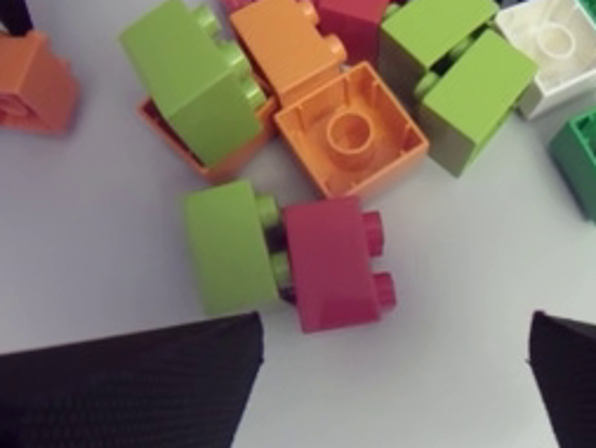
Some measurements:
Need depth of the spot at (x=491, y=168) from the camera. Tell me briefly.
Roughly 16.0cm from the viewpoint.

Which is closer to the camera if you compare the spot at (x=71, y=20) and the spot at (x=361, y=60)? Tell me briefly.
The closer one is the spot at (x=361, y=60).

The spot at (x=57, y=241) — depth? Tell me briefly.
I'd estimate 17.4cm.

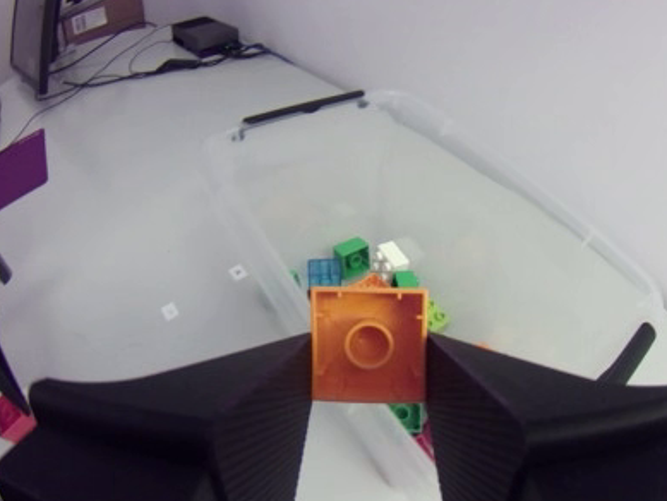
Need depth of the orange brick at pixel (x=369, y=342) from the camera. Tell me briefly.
Roughly 10.3cm from the viewpoint.

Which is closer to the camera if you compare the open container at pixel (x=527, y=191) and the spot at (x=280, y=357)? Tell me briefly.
The closer one is the spot at (x=280, y=357).

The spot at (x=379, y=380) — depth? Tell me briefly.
I'd estimate 10.1cm.

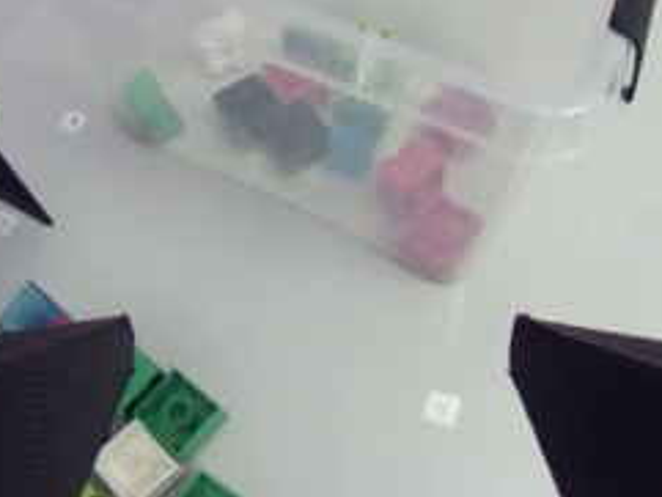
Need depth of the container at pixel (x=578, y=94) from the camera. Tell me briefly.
Roughly 15.7cm from the viewpoint.

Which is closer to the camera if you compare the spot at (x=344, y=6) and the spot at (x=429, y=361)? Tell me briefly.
The closer one is the spot at (x=429, y=361).

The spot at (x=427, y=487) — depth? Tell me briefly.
I'd estimate 28.0cm.

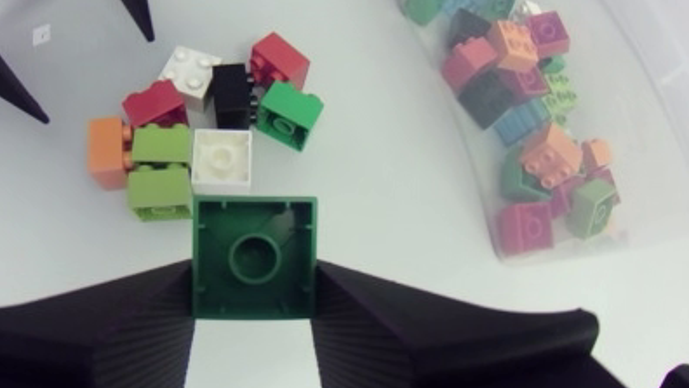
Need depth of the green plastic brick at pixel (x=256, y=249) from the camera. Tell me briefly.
Roughly 10.2cm from the viewpoint.

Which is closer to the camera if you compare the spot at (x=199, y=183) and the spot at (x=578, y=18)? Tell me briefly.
The closer one is the spot at (x=578, y=18).

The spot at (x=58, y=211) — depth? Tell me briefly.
I'd estimate 18.7cm.

